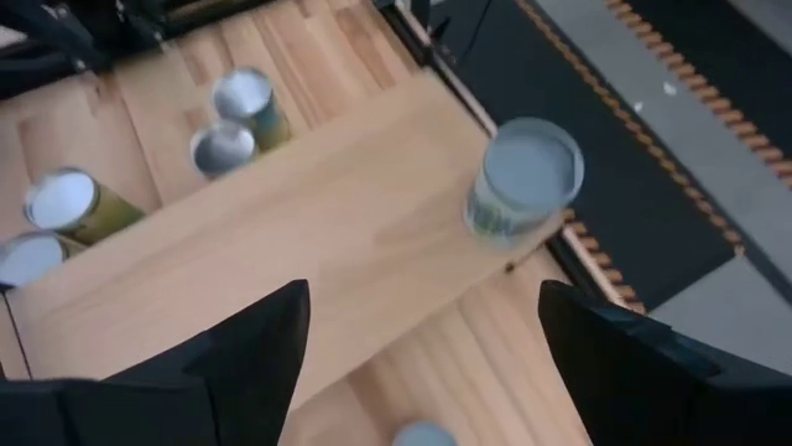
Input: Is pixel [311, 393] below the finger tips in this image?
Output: Yes
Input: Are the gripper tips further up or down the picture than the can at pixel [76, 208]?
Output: Down
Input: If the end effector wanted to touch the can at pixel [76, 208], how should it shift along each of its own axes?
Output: Left by 0.321 meters, down by 0.066 meters, forward by 0.275 meters
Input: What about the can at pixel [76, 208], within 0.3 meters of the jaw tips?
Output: No
